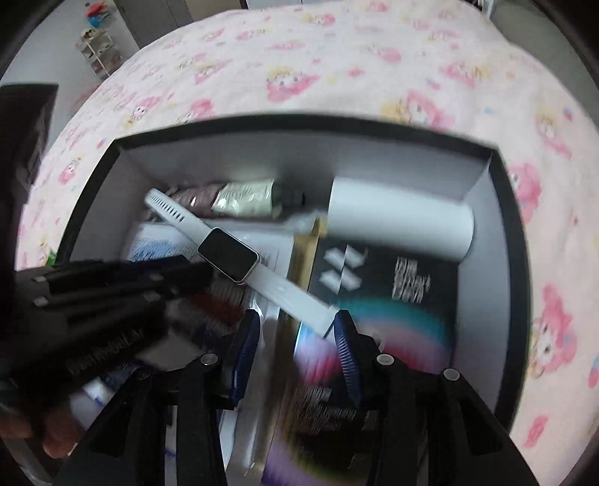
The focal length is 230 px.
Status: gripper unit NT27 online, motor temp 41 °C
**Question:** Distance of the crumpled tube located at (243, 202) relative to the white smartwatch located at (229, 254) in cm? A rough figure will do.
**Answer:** 4

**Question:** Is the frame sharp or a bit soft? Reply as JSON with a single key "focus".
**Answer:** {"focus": "a bit soft"}

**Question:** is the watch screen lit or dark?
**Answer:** Dark, looks off

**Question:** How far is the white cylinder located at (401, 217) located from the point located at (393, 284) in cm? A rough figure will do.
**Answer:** 4

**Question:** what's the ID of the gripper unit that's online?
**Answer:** The gripper unit online is NT27.

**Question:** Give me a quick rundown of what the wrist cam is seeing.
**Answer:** A black gripper is reaching over an open box with a dark rim and grey inner walls. Inside are a smartwatch with a pale strap, a white cylinder, a crumpled tube and some flat, colourful packaging. The box sits on a light cloth printed with pink cartoon characters.

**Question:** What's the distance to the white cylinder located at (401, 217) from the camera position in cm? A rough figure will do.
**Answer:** 13

